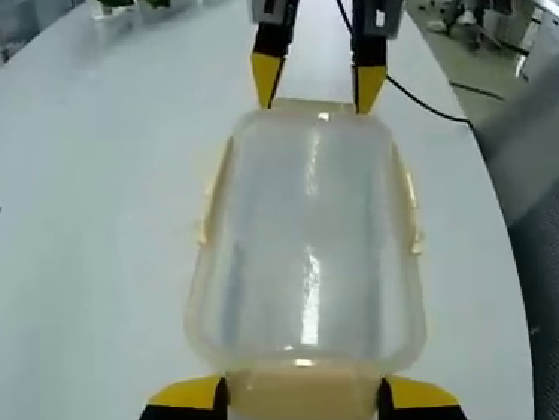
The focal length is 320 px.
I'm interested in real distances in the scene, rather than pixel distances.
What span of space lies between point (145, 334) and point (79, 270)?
0.10 m

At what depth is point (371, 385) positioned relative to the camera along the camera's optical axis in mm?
102

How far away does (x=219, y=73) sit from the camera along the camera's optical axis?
0.42m

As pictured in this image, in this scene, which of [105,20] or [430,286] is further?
[105,20]

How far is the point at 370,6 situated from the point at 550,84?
0.854ft

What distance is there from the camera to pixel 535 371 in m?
0.19

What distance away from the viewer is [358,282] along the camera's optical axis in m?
0.20

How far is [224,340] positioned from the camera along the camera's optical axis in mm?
181

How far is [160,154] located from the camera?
32.2 centimetres

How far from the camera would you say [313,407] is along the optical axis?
0.343ft

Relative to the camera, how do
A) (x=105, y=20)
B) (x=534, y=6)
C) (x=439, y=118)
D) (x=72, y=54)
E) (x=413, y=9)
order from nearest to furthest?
1. (x=439, y=118)
2. (x=72, y=54)
3. (x=105, y=20)
4. (x=534, y=6)
5. (x=413, y=9)

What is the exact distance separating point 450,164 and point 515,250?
0.406 feet

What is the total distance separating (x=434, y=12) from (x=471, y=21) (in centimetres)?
93.5

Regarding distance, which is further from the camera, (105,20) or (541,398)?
(105,20)

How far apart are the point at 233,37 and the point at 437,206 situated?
17.29 inches

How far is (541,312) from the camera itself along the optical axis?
0.713 feet

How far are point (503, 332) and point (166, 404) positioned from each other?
0.835ft

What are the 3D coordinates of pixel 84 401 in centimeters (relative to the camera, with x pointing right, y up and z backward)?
(-15.9, -14.3, -17.7)

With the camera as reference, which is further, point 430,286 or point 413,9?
point 413,9

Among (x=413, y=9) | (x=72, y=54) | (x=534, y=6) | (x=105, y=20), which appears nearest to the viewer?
(x=72, y=54)

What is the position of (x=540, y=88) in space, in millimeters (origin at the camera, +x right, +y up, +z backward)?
(297, 151, -253)

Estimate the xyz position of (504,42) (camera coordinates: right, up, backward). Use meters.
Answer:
(2.233, 1.804, -2.286)

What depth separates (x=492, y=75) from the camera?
2.06 meters
